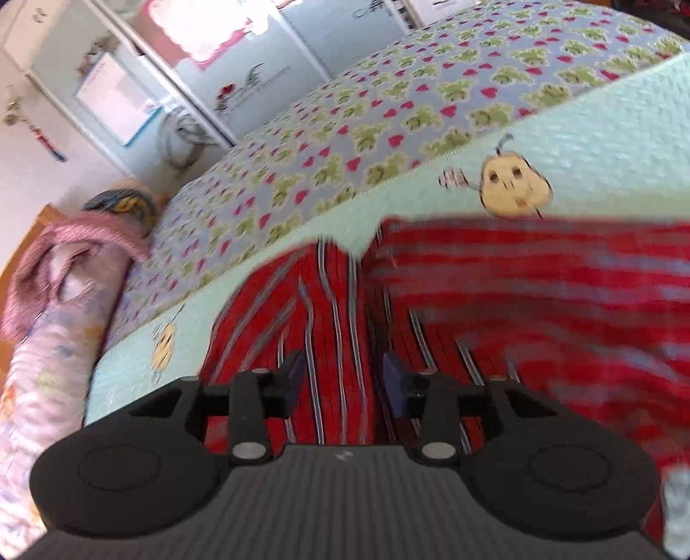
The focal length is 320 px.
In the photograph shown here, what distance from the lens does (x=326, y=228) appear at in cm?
39.2

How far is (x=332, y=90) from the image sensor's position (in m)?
0.747

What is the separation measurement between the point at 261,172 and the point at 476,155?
474 millimetres

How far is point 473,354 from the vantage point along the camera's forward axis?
0.611 ft

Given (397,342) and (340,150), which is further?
(340,150)

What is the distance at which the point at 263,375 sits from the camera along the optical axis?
0.093m

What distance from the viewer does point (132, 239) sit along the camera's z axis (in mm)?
861

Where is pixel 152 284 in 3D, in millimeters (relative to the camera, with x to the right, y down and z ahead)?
(-487, 6, 698)

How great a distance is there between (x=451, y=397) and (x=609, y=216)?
236mm

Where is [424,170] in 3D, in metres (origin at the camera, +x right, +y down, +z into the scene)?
(0.090, -0.133, 0.357)

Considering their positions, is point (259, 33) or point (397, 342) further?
point (259, 33)

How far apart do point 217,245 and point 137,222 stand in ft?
2.091

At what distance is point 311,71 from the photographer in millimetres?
1523

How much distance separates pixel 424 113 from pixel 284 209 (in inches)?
10.51

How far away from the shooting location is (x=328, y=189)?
0.455 metres

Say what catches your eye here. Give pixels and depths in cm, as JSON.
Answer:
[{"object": "cabinets", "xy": [242, 56], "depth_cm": 139.7}]

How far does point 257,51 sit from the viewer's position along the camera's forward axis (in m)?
1.391

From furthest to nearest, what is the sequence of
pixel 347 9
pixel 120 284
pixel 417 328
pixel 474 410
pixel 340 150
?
1. pixel 347 9
2. pixel 120 284
3. pixel 340 150
4. pixel 417 328
5. pixel 474 410
